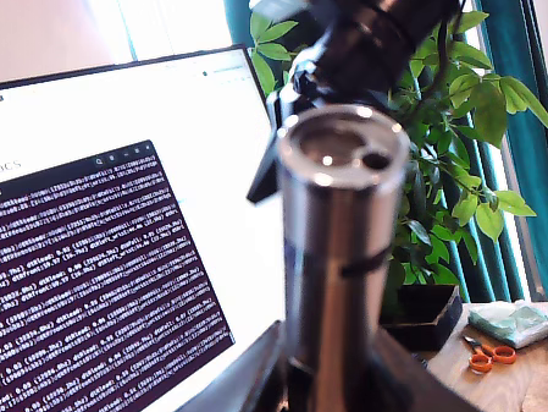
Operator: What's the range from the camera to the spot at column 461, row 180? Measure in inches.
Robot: 30.0 inches
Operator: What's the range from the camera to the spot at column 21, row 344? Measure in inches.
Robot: 15.5 inches
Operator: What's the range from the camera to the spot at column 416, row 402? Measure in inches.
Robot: 3.5 inches
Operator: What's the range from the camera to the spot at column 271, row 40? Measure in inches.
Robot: 30.8 inches
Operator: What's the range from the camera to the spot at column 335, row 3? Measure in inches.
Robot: 15.4 inches
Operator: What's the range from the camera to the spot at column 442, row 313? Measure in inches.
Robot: 28.9 inches
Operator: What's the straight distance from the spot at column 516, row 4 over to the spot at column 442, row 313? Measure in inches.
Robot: 67.1 inches
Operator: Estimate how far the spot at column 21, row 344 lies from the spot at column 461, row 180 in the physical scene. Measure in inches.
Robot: 23.1 inches
